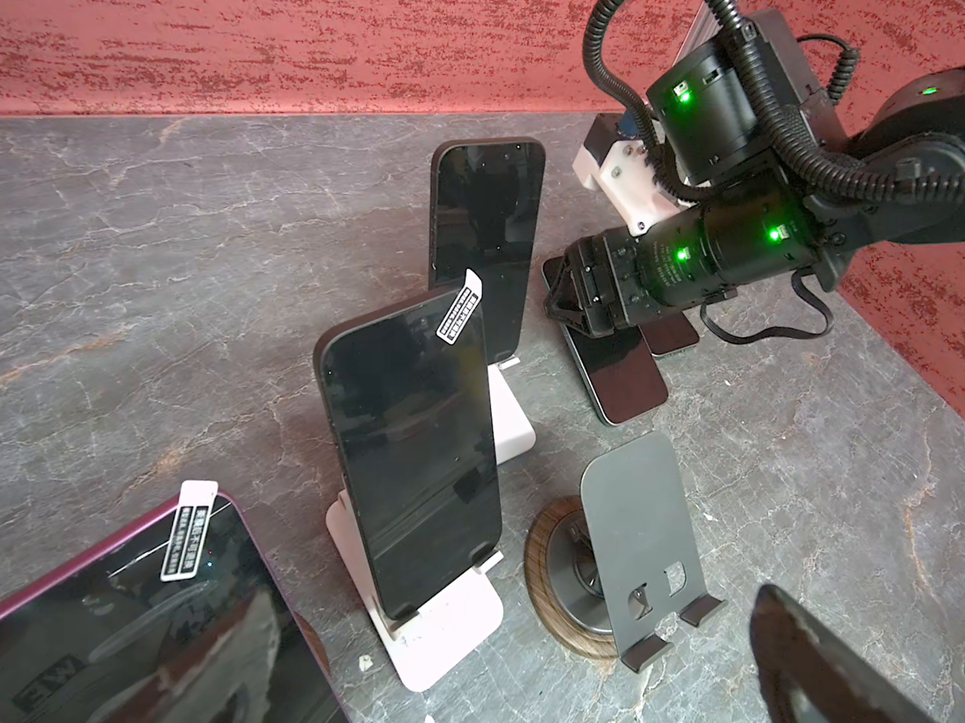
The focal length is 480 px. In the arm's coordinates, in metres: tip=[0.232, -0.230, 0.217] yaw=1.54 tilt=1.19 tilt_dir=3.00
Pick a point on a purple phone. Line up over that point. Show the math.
Purple phone: pixel (154, 641)
Where the gripper would land: (402, 721)
Offset right in the picture ~ -0.091 m
Offset up in the picture ~ 0.009 m
Picture right, in the arm's axes = (cos(yaw), sin(yaw)) = (cos(1.54), sin(1.54)) = (0.031, 1.000)
Picture up, in the arm's axes = (-sin(yaw), cos(yaw)) = (-1.000, 0.031)
Move = offset right * picture right + offset up * picture up = -0.091 * (0.031, 1.000) + 0.009 * (-1.000, 0.031) = (-0.012, -0.091) m
Goal = tip + move = (0.232, -0.230) + (-0.012, -0.091) = (0.220, -0.321) m
Length of the move = sqrt((-0.012)**2 + (-0.091)**2) = 0.092 m
Lined up to begin with (within 0.02 m)? 0.092 >= 0.02, so no
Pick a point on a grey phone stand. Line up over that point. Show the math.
Grey phone stand: pixel (641, 539)
Where the gripper would land: (402, 721)
Offset right in the picture ~ 0.108 m
Offset up in the picture ~ 0.068 m
Picture right, in the arm's axes = (cos(yaw), sin(yaw)) = (cos(1.54), sin(1.54)) = (0.031, 1.000)
Picture up, in the arm's axes = (-sin(yaw), cos(yaw)) = (-1.000, 0.031)
Move = offset right * picture right + offset up * picture up = 0.108 * (0.031, 1.000) + 0.068 * (-1.000, 0.031) = (-0.065, 0.110) m
Goal = tip + move = (0.232, -0.230) + (-0.065, 0.110) = (0.167, -0.120) m
Length of the move = sqrt((-0.065)**2 + 0.110**2) = 0.128 m
Lined up to begin with (within 0.02 m)? 0.128 >= 0.02, so no
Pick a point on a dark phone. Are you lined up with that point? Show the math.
Dark phone: pixel (673, 337)
Where the gripper would land: (402, 721)
Offset right in the picture ~ 0.218 m
Offset up in the picture ~ 0.283 m
Picture right, in the arm's axes = (cos(yaw), sin(yaw)) = (cos(1.54), sin(1.54)) = (0.031, 1.000)
Picture up, in the arm's axes = (-sin(yaw), cos(yaw)) = (-1.000, 0.031)
Move = offset right * picture right + offset up * picture up = 0.218 * (0.031, 1.000) + 0.283 * (-1.000, 0.031) = (-0.276, 0.227) m
Goal = tip + move = (0.232, -0.230) + (-0.276, 0.227) = (-0.044, -0.003) m
Length of the move = sqrt((-0.276)**2 + 0.227**2) = 0.357 m
Lined up (within 0.02 m)? 0.357 >= 0.02, so no
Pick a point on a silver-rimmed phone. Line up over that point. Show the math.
Silver-rimmed phone: pixel (625, 376)
Where the gripper would land: (402, 721)
Offset right in the picture ~ 0.154 m
Offset up in the picture ~ 0.222 m
Picture right, in the arm's axes = (cos(yaw), sin(yaw)) = (cos(1.54), sin(1.54)) = (0.031, 1.000)
Picture up, in the arm's axes = (-sin(yaw), cos(yaw)) = (-1.000, 0.031)
Move = offset right * picture right + offset up * picture up = 0.154 * (0.031, 1.000) + 0.222 * (-1.000, 0.031) = (-0.217, 0.161) m
Goal = tip + move = (0.232, -0.230) + (-0.217, 0.161) = (0.015, -0.069) m
Length of the move = sqrt((-0.217)**2 + 0.161**2) = 0.270 m
Lined up to begin with (within 0.02 m)? 0.270 >= 0.02, so no
